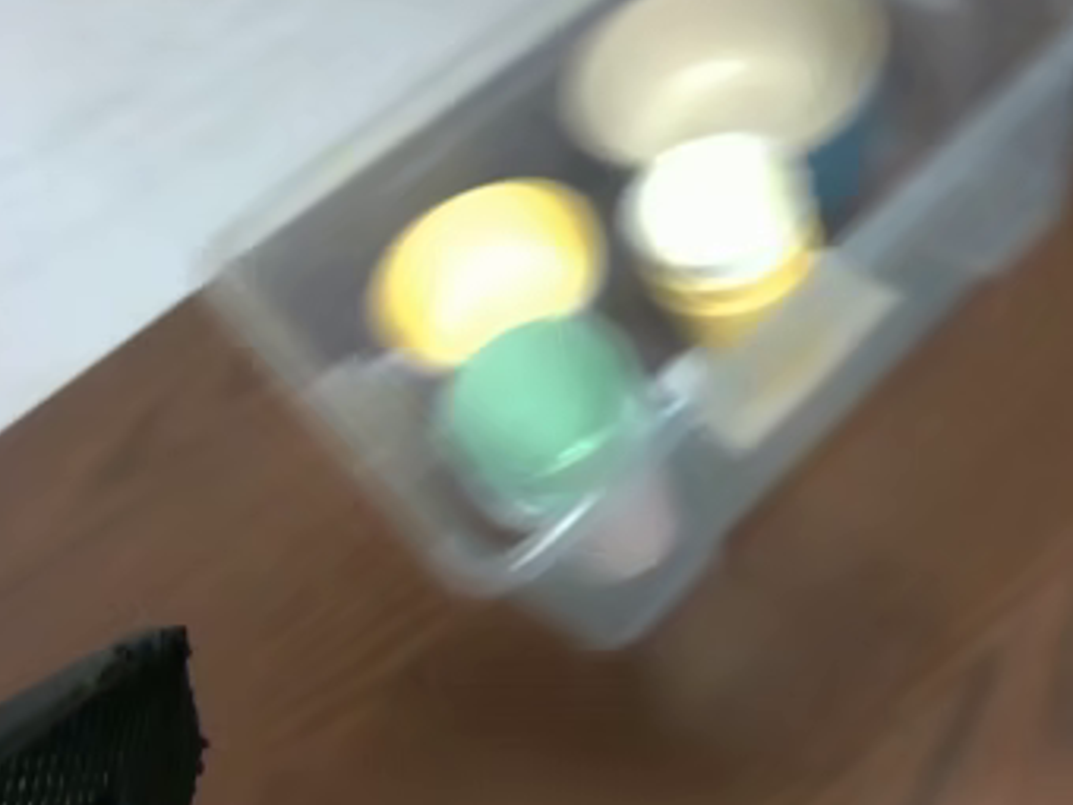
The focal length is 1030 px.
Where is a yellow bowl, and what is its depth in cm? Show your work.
Pixel: (490, 266)
Endpoints: (371, 317), (594, 220)
Span in the image = √((594 − 371)² + (317 − 220)²) = 243 px
Actual span ≈ 12.7 cm
Depth = focal length × actual span / span in the image = 1030 × 12.7 / 243 = 53.8 cm
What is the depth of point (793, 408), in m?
0.467
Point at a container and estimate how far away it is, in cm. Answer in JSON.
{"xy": [1005, 7], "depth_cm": 49.8}
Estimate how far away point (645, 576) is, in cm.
44.7
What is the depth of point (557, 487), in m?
0.390
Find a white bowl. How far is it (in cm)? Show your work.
Pixel: (743, 52)
Endpoints: (570, 69), (882, 52)
Span in the image = √((882 − 570)² + (69 − 52)²) = 312 px
Actual span ≈ 16.8 cm
Depth = focal length × actual span / span in the image = 1030 × 16.8 / 312 = 55.5 cm
